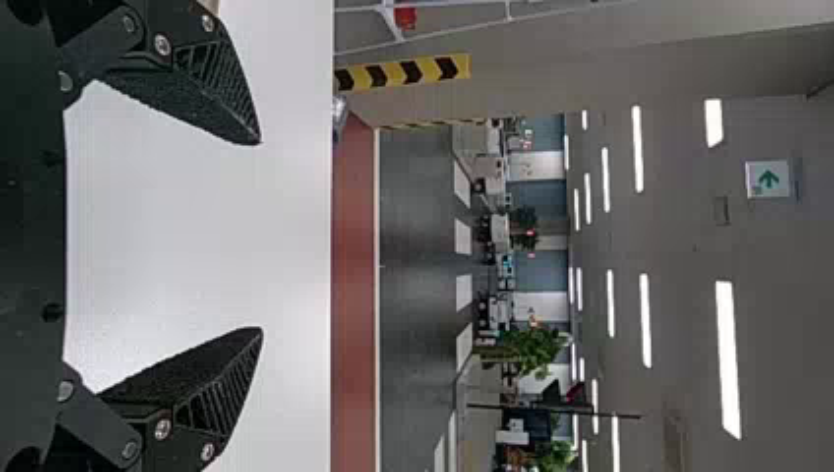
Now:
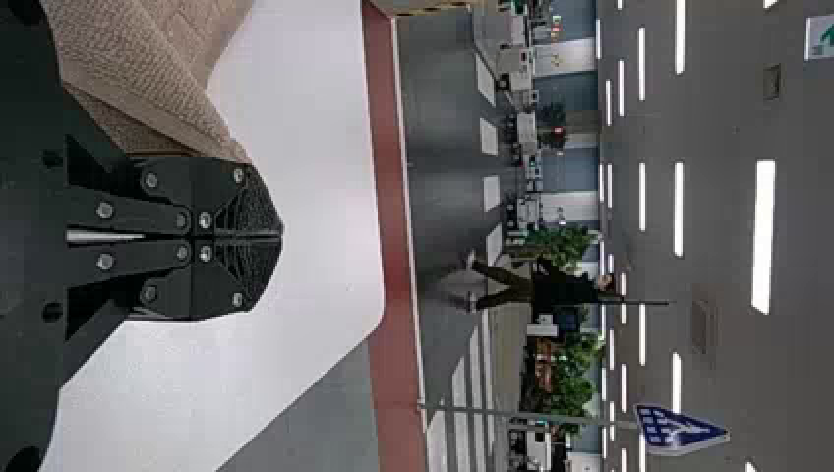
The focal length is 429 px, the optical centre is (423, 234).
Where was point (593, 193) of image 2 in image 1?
[563, 294]
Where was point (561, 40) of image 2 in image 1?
[533, 150]
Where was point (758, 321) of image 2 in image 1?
[730, 446]
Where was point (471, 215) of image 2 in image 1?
[441, 312]
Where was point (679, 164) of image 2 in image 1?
[644, 275]
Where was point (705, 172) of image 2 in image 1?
[668, 286]
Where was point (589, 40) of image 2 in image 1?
[558, 152]
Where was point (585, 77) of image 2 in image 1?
[554, 185]
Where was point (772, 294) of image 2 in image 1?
[742, 418]
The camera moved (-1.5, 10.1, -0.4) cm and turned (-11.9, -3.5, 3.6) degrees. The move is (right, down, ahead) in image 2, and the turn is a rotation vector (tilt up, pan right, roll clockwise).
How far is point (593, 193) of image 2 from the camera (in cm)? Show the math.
Same point in image 1: (563, 294)
Lens distortion: small
Without the rotation = (563, 294) rotated by (11.9, 3.5, -3.6) degrees = (593, 195)
Shift in y = 195 - 193 = 2 px, too small to triangulate
Estimated depth ≈ 1192.6 cm
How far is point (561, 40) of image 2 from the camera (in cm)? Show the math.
Same point in image 1: (533, 150)
Lens distortion: small
Without the rotation = (533, 150) rotated by (11.9, 3.5, -3.6) degrees = (561, 41)
Shift in y = 41 - 40 = 1 px, too small to triangulate
Estimated depth ≈ 1119.4 cm
